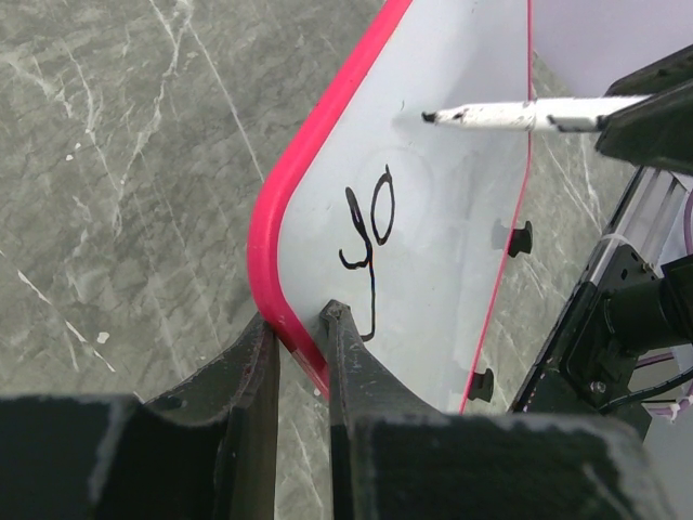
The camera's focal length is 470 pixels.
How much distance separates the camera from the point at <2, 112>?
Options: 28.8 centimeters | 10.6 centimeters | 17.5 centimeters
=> 28.8 centimeters
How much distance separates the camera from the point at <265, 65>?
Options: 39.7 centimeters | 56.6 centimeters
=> 39.7 centimeters
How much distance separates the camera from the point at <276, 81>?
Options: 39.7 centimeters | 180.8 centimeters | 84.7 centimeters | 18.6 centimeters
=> 39.7 centimeters
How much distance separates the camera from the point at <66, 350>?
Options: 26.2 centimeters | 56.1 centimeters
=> 26.2 centimeters
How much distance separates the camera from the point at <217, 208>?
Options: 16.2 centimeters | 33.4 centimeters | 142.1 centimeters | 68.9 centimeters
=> 33.4 centimeters
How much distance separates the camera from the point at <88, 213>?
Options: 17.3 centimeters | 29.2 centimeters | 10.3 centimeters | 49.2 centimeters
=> 29.2 centimeters
